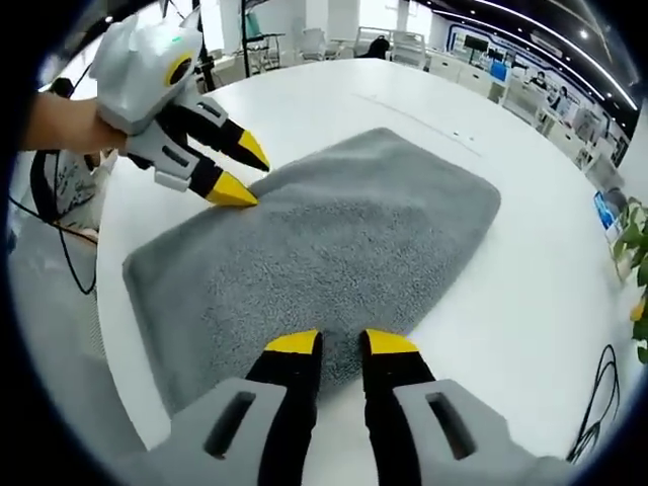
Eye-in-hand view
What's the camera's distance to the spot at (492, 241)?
18.0 centimetres
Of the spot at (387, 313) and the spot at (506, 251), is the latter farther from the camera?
yep
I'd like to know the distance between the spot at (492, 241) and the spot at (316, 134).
26.3 centimetres
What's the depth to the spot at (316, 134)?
27.9 centimetres
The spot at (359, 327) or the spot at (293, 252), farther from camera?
the spot at (293, 252)
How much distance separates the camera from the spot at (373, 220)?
16.6 centimetres
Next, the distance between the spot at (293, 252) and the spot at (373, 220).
6.6 centimetres
